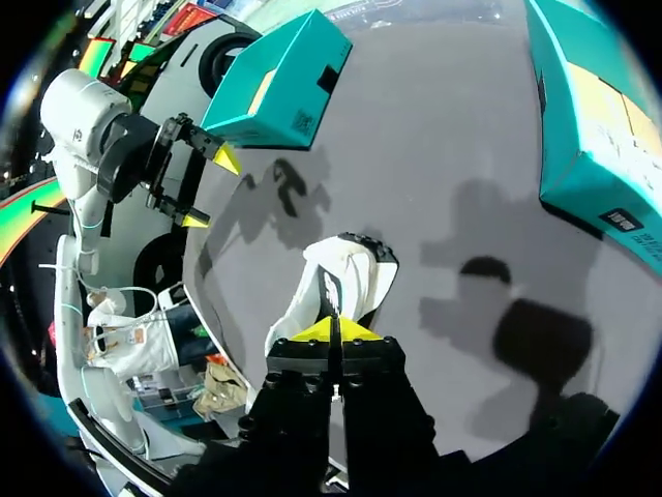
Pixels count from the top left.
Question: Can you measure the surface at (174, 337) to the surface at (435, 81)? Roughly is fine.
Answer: 170cm

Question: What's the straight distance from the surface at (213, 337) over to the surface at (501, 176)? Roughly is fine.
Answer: 85cm

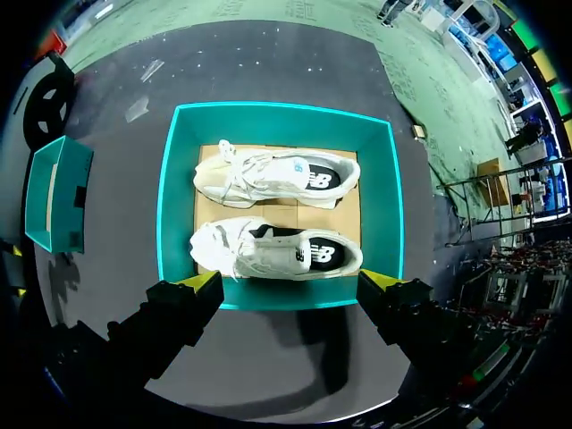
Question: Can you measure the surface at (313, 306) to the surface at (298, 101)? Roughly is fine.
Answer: 137cm

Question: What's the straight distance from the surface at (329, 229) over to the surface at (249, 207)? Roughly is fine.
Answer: 17cm

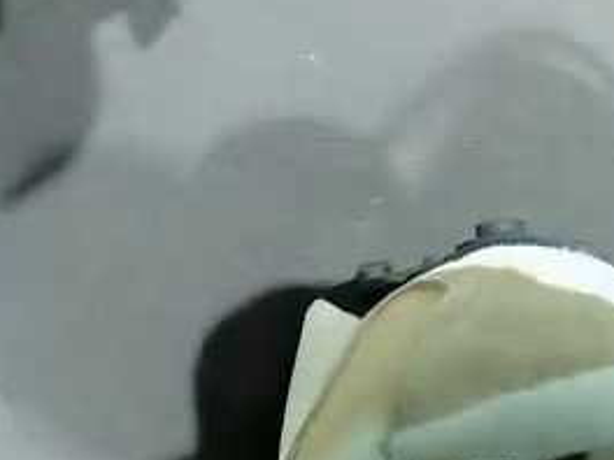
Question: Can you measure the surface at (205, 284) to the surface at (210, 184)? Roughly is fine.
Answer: 3cm

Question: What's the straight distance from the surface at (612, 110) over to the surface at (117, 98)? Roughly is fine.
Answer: 19cm

